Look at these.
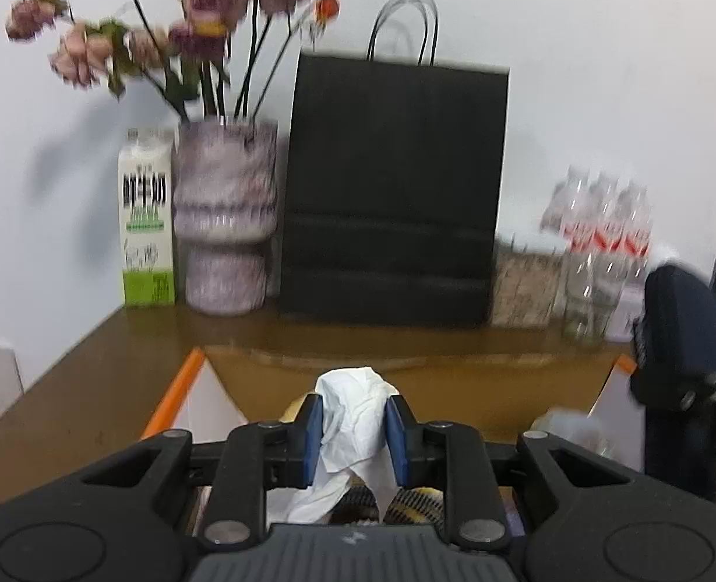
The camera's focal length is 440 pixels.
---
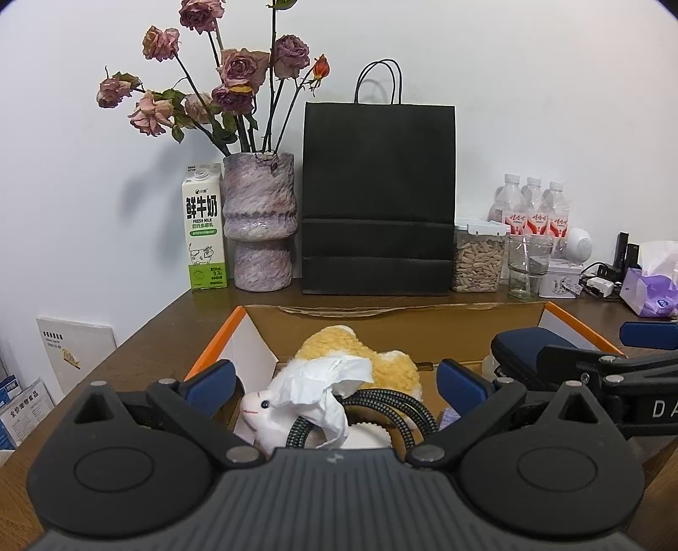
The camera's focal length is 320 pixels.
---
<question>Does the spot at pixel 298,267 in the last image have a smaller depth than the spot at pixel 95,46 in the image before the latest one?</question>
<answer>No.</answer>
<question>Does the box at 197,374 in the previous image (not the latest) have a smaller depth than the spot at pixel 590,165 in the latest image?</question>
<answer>Yes.</answer>
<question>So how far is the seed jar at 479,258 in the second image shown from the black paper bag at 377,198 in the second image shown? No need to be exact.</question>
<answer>Approximately 0.21m.</answer>
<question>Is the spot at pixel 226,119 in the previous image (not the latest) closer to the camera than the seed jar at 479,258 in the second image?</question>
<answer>Yes.</answer>
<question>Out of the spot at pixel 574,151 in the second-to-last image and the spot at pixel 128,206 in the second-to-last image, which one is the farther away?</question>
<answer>The spot at pixel 574,151 in the second-to-last image.</answer>
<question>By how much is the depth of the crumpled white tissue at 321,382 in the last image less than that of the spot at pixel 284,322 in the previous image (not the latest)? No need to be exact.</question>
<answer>0.36m.</answer>
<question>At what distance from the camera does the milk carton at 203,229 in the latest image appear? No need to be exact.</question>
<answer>Approximately 0.53m.</answer>
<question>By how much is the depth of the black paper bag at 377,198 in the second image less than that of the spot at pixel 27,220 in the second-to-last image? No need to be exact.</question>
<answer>0.09m.</answer>
